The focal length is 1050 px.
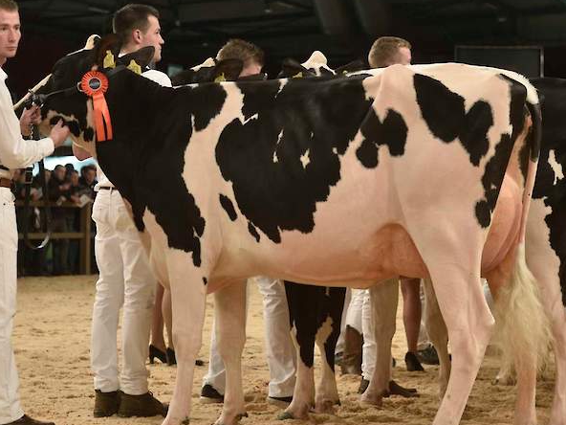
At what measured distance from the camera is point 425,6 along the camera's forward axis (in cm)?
2751

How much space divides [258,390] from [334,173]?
241cm

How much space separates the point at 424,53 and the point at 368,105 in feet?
77.1

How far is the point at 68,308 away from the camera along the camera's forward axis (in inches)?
491

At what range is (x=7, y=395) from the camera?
5214 millimetres

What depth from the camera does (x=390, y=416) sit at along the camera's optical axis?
5742mm

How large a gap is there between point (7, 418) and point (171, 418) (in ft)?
2.79

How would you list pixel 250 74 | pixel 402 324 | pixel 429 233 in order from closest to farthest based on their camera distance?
pixel 429 233
pixel 250 74
pixel 402 324

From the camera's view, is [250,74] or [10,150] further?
[250,74]

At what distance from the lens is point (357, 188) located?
15.3ft

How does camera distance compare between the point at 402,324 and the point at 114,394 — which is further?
the point at 402,324

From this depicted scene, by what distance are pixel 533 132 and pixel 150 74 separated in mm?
2224

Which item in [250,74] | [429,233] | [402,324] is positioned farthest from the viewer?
[402,324]

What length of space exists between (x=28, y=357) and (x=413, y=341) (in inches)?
118

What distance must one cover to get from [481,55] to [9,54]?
17.4 metres

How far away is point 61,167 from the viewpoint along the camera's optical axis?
18964mm

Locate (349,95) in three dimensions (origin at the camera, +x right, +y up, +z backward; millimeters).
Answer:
(303, 534, -4818)

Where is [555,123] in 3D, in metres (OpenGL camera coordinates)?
(1.31, 0.43, -5.13)

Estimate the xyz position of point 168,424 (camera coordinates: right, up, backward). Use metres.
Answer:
(-0.55, -1.01, -5.02)

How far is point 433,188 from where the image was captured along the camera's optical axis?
14.9 ft

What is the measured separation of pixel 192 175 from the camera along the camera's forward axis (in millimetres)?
5042

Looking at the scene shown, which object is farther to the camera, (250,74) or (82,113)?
(250,74)

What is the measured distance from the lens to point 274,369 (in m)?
6.08
